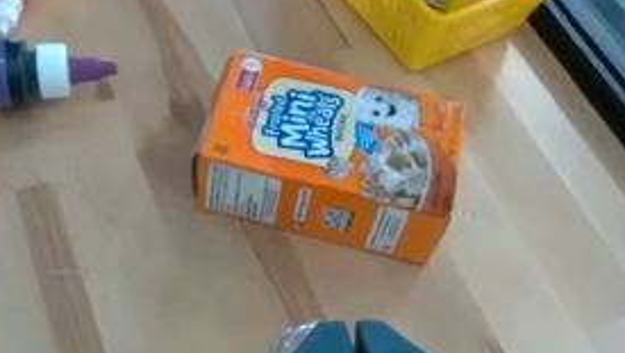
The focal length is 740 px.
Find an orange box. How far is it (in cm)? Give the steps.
Position in the image: (328, 160)
Edges: (206, 124), (455, 187)
Size in the image = √((455 − 206)² + (187 − 124)²) = 257 px
True size ≈ 12.0 cm
Distance = focal length × true size ÷ size in the image = 740 × 12.0 ÷ 257 = 34.6 cm
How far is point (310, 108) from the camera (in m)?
0.36
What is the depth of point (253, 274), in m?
0.35
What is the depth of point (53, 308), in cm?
33.1
